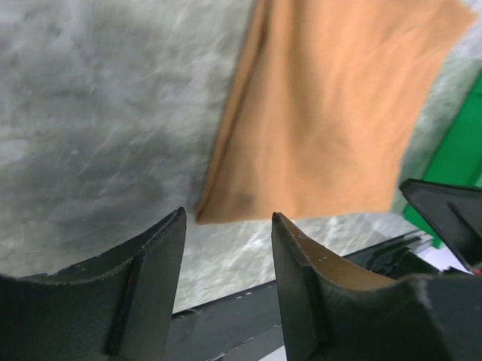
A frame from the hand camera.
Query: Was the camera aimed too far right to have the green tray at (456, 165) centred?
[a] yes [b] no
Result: [b]
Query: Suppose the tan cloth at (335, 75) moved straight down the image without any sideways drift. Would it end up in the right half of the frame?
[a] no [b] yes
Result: [b]
